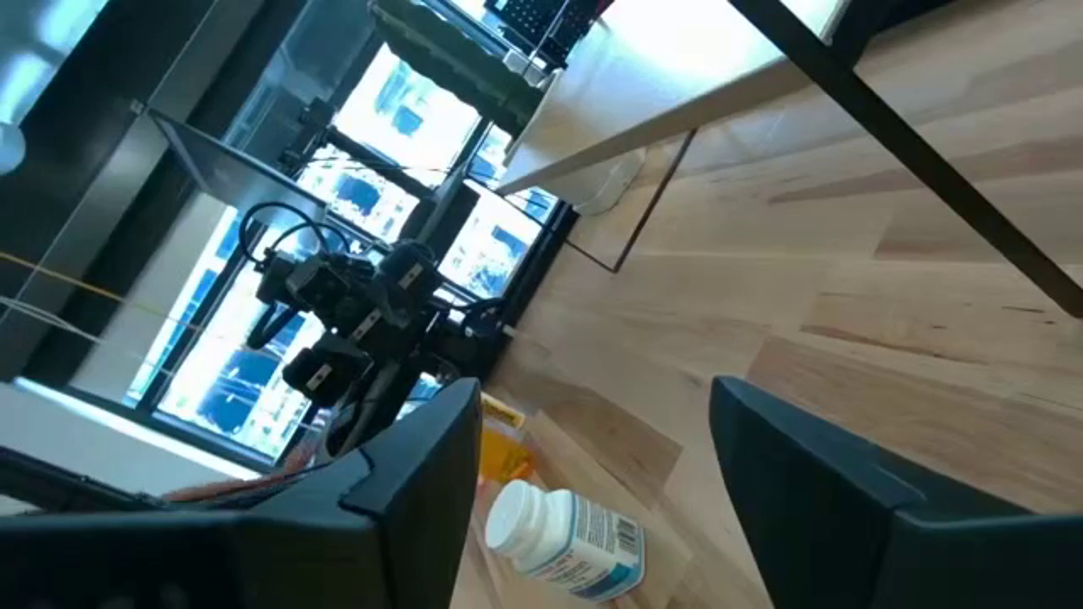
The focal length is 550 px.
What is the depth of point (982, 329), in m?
0.226
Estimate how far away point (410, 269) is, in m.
0.620
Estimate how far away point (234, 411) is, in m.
2.171
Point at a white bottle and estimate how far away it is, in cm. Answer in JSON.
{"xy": [569, 542], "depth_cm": 29.5}
